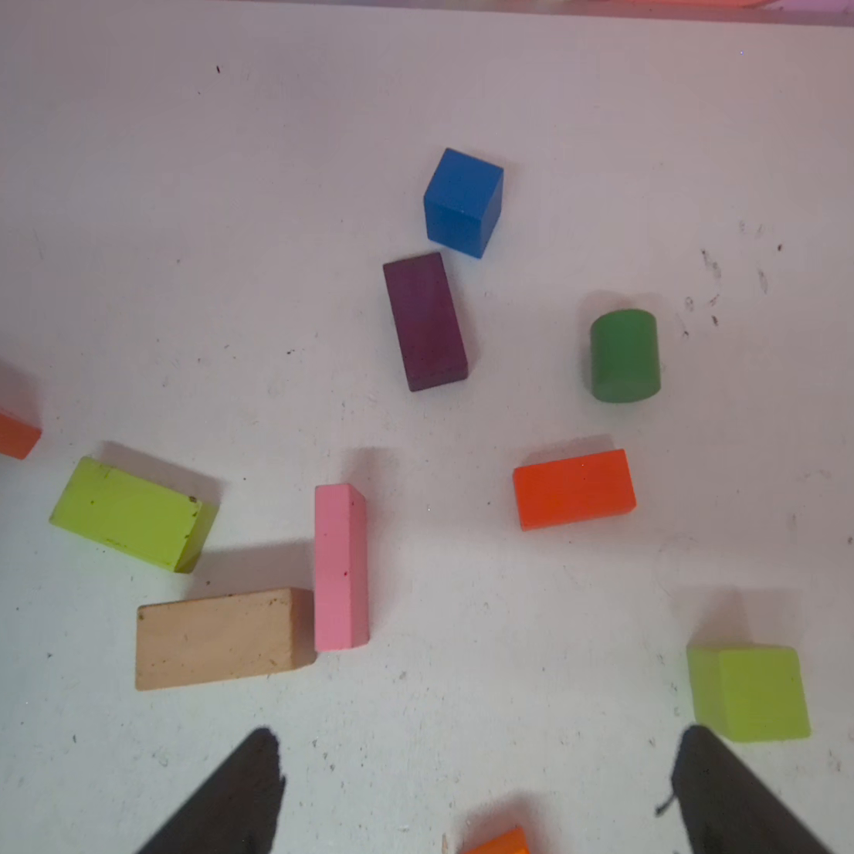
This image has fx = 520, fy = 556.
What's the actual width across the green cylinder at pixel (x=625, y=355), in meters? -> About 0.030 m
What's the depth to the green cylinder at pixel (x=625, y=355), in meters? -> About 0.230 m
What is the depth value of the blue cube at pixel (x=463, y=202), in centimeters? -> About 24.6 cm
